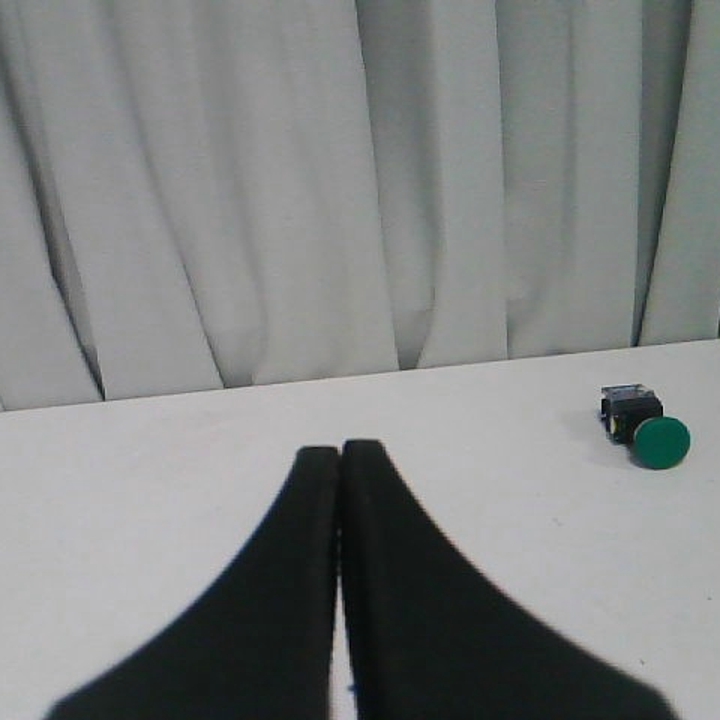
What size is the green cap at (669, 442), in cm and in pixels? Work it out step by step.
Physical size ≈ 3.6 cm
Opposite edges: (633, 442), (689, 442)
Size in pixels = 689 − 633 = 56 px
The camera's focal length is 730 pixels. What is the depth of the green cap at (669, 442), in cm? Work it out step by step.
Distance = focal length × physical size ÷ size in pixels = 730 × 3.6 ÷ 56 = 46.9 cm
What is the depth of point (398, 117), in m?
0.608
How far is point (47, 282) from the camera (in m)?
0.638
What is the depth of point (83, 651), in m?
0.406
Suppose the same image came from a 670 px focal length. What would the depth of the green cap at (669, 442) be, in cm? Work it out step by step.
Distance = focal length × physical size ÷ size in pixels = 670 × 3.6 ÷ 56 = 43.1 cm
